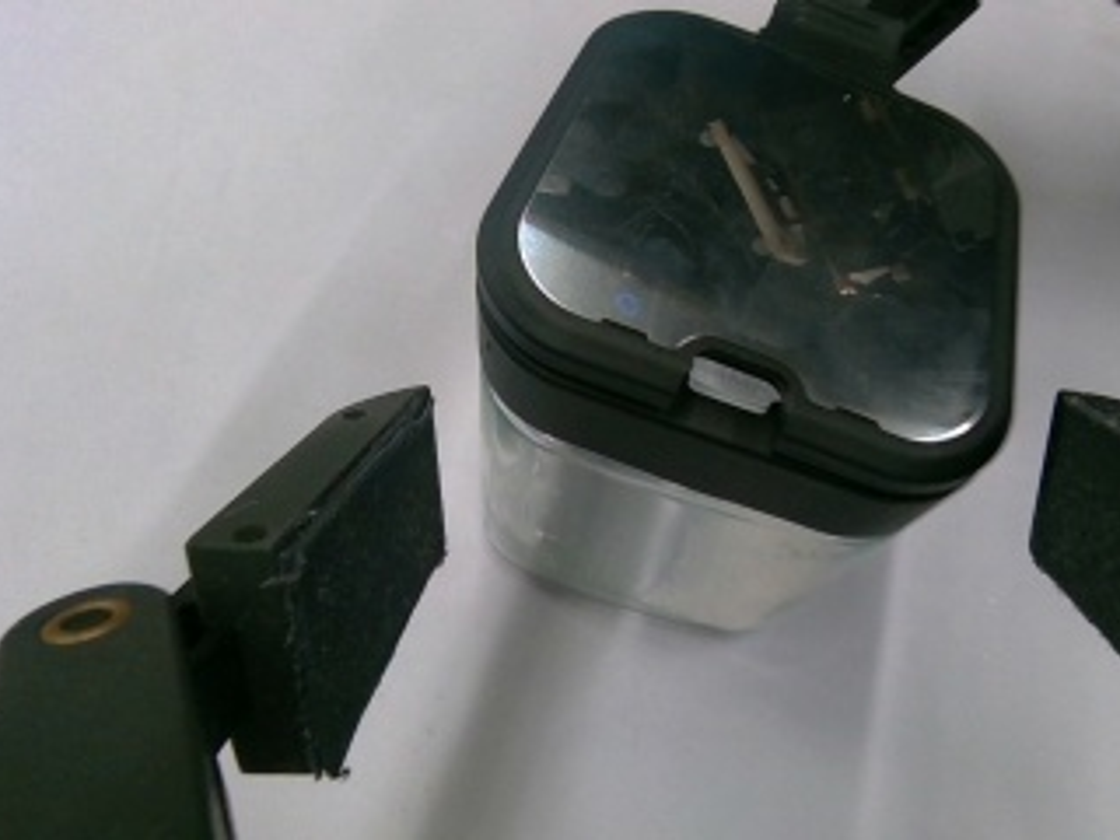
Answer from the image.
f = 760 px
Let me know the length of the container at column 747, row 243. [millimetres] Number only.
103
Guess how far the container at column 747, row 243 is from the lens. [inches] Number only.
4.2
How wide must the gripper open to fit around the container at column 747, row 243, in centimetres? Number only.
7.3
